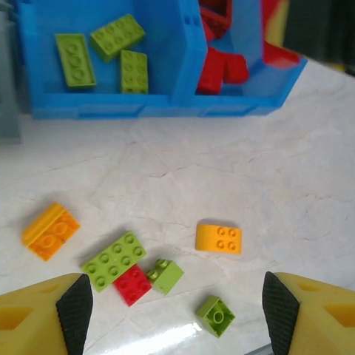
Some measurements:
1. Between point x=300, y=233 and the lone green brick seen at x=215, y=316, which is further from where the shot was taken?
point x=300, y=233
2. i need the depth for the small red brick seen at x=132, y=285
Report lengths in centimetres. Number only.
30.2
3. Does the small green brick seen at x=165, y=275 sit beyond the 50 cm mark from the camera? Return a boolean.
False
